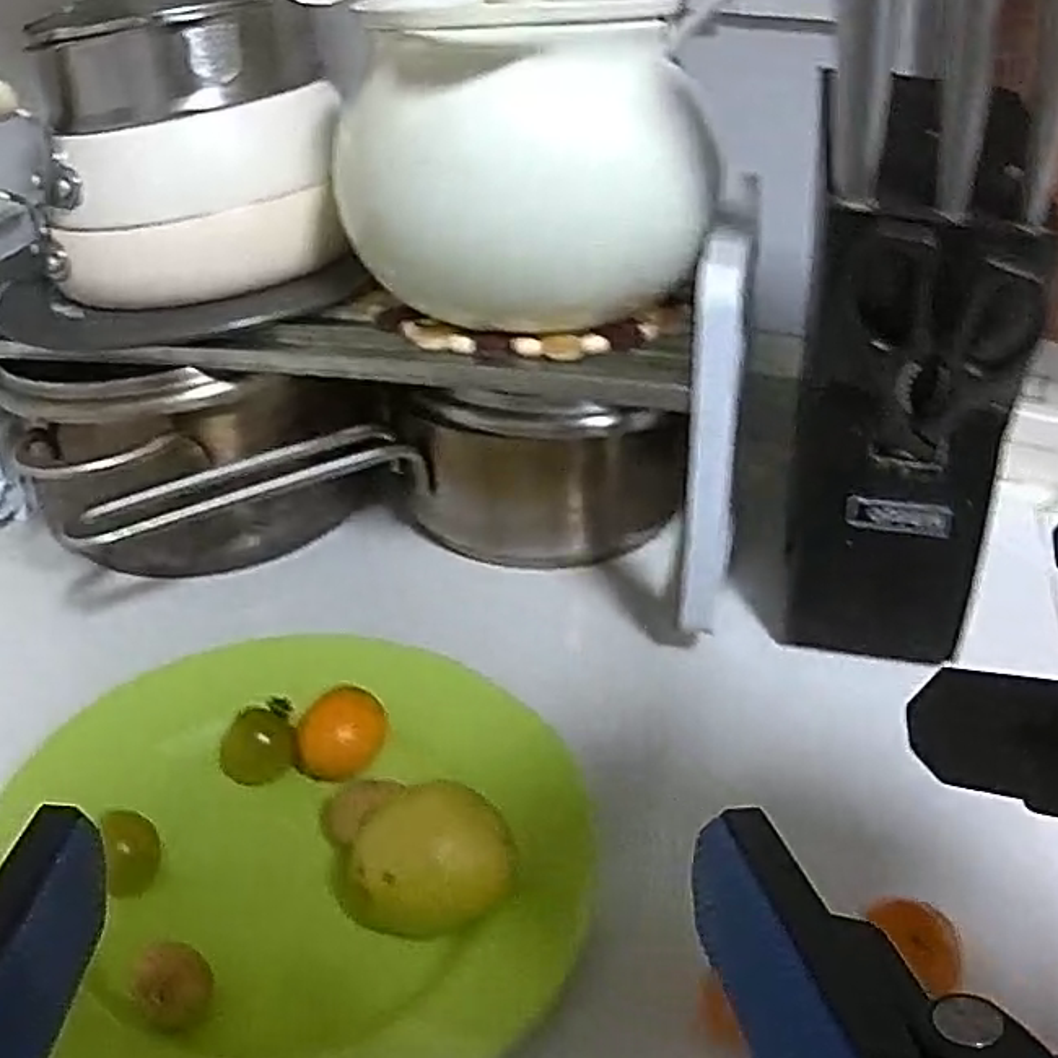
Prompt: From the camera's viewpoint, on which side of the green fruit @ (432, 863) is the black knife block @ (920, 305) located: left or right?
Response: Right

Prompt: Turning the camera which way, left or right, would succeed in moving the black knife block @ (920, 305) toward the centre of the frame?
Response: Right

